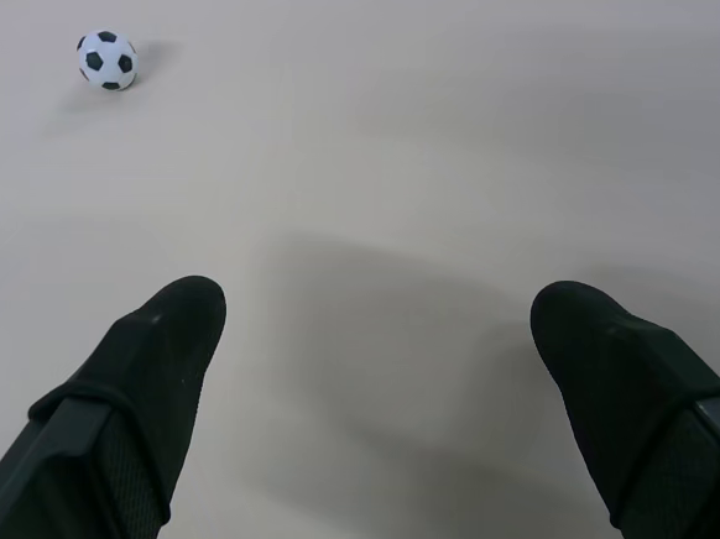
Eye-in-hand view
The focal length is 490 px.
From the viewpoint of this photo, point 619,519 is 7.3 cm away.
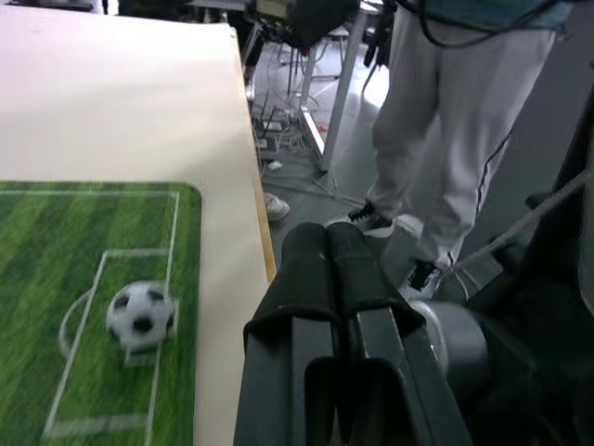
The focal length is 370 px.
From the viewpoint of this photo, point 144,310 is 14.1 cm away.
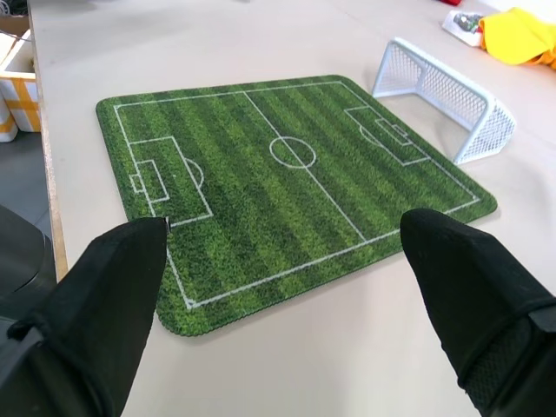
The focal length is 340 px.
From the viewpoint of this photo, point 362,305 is 16.9 cm away.
